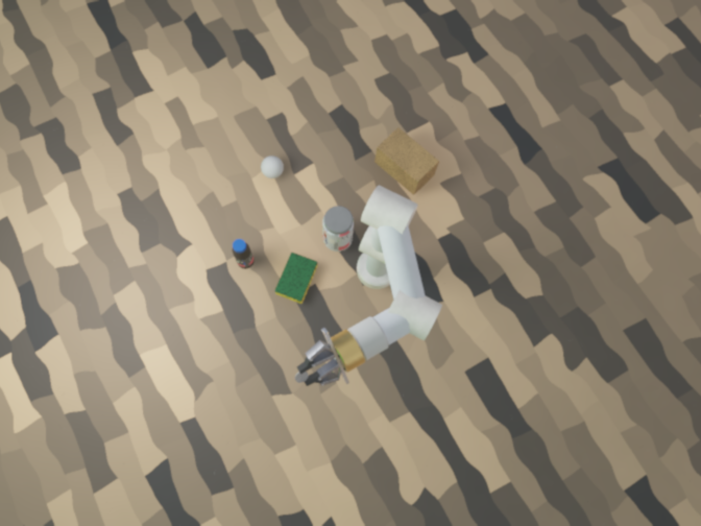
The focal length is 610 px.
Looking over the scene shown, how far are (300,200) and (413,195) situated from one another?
0.286 metres

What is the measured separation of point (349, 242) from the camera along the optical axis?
4.850 feet

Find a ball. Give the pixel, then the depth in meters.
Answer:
(271, 167), 1.506 meters

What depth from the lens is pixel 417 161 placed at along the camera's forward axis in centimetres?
149.6

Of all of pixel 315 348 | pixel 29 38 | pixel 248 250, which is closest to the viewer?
pixel 315 348

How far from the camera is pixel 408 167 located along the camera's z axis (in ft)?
4.889

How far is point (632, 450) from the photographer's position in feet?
4.522

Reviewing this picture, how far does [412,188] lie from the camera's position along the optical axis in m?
1.528

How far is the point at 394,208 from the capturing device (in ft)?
3.559

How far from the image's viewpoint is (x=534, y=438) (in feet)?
4.521

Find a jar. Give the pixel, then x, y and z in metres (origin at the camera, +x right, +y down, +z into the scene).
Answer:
(338, 229), at (-0.027, -0.077, 1.380)

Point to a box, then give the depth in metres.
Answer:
(406, 161), 1.495 metres

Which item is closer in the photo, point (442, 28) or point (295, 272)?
point (295, 272)

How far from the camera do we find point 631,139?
1622 mm

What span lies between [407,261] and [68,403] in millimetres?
860

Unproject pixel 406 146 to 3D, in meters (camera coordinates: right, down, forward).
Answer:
(0.137, -0.287, 1.508)

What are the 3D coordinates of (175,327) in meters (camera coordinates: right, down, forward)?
(-0.415, 0.152, 1.427)

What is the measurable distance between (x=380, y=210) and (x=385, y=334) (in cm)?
22.0

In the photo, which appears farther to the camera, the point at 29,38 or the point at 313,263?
the point at 29,38

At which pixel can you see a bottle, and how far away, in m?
[242, 254], 1.390 m

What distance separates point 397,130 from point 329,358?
2.286 ft
